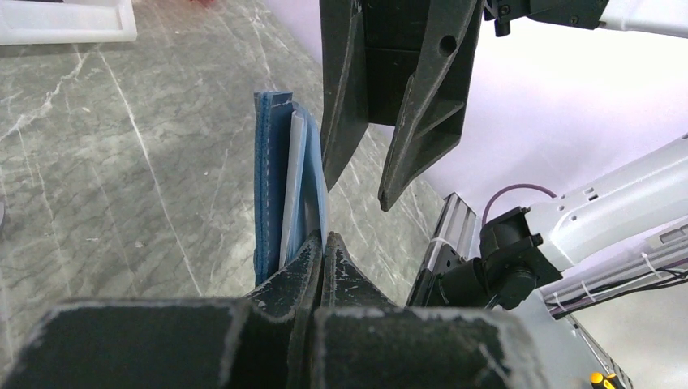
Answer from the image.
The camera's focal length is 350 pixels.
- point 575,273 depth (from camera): 666 mm
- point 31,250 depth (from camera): 213 mm
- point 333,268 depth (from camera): 100 mm
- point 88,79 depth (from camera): 310 mm
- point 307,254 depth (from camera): 111 mm
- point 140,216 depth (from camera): 269 mm
